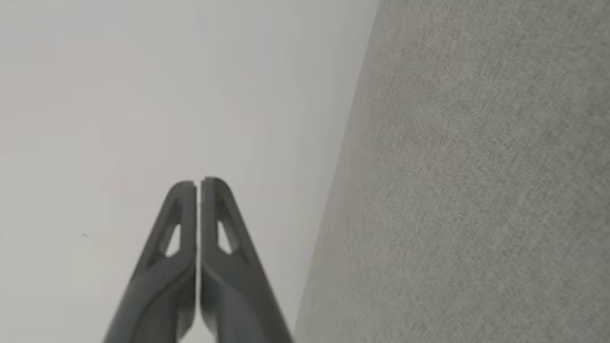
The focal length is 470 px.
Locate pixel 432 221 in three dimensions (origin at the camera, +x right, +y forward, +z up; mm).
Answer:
(68, 290, -27)

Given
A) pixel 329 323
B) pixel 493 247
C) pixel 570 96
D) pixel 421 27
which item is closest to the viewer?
pixel 570 96

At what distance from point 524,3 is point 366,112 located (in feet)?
0.624

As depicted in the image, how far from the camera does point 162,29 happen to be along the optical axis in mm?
483

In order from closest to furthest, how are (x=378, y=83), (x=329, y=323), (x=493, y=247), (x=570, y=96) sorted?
(x=570, y=96)
(x=493, y=247)
(x=378, y=83)
(x=329, y=323)

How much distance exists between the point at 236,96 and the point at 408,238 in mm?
295

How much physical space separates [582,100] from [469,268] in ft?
0.328

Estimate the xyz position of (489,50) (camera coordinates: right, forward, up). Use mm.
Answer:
(84, 238, 57)

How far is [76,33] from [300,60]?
25.7 centimetres

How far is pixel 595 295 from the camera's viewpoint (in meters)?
0.190

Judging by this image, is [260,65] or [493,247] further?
[260,65]

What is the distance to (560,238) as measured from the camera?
20.3 cm

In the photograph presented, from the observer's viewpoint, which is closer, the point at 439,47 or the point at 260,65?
the point at 439,47

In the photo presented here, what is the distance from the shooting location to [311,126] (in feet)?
1.931

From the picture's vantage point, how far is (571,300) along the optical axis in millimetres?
199

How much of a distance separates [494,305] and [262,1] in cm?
37.6

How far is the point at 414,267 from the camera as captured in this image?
1.017ft

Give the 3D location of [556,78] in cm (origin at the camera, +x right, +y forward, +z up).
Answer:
(9.3, 20.0, 3.6)

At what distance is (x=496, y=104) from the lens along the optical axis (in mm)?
235

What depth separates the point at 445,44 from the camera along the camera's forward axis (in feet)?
0.913

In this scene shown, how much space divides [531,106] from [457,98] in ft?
0.177

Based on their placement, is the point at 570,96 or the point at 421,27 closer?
the point at 570,96

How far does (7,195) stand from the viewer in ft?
1.737
